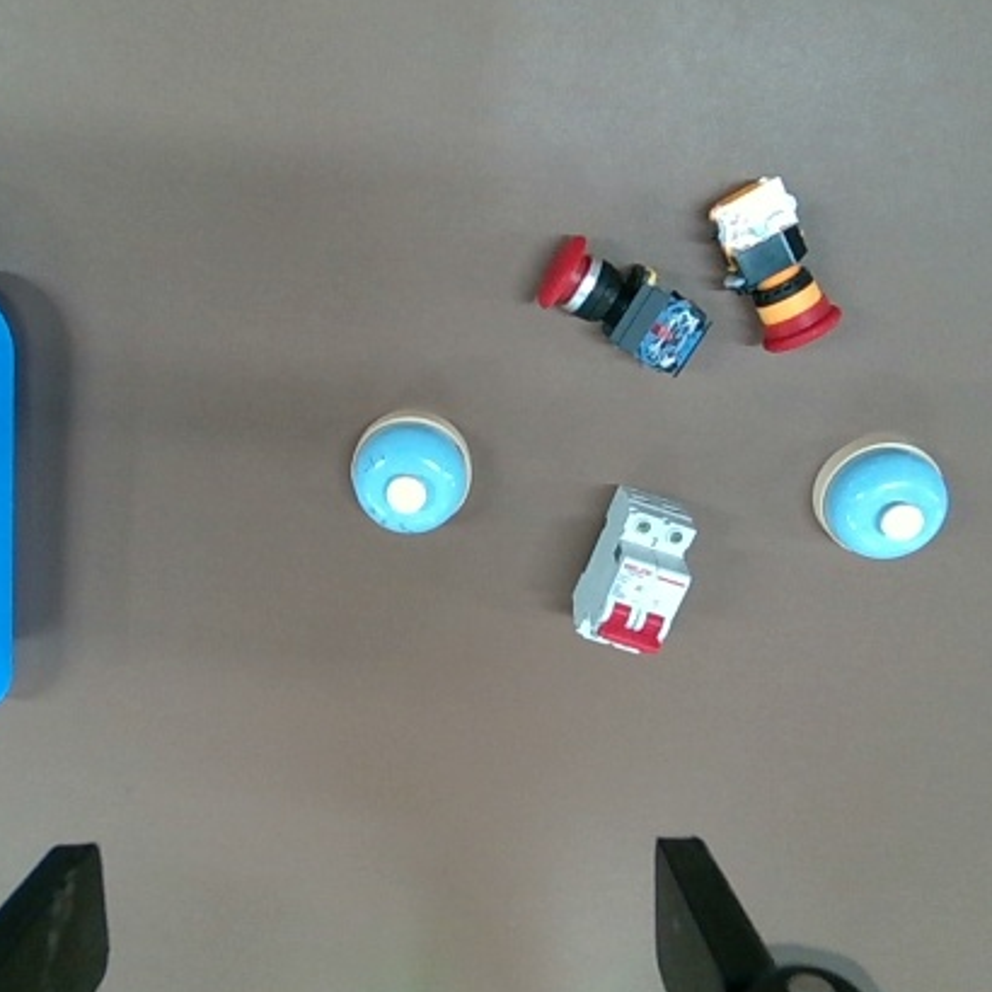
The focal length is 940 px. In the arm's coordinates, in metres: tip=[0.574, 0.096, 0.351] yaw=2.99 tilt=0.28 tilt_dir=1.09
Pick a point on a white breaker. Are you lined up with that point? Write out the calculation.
White breaker: pixel (637, 579)
Where the gripper would land: (473, 382)
Error right in the picture ≈ 0.085 m
Error up in the picture ≈ -0.084 m
Picture right, in the arm's axes = (cos(yaw), sin(yaw)) = (cos(2.99), sin(2.99)) = (-0.989, 0.151)
Picture up, in the arm's axes = (-sin(yaw), cos(yaw)) = (-0.151, -0.989)
Move = error right × picture right + error up × picture up = 0.085 × (-0.989, 0.151) + (-0.084) × (-0.151, -0.989) = (-0.071, 0.096) m
New position = tip + move = (0.574, 0.096) + (-0.071, 0.096) = (0.503, 0.192) m
Length of the move = √((-0.071)² + 0.096²) = 0.119 m
Lined up (within 0.02 m)? 0.119 ≥ 0.02, so no
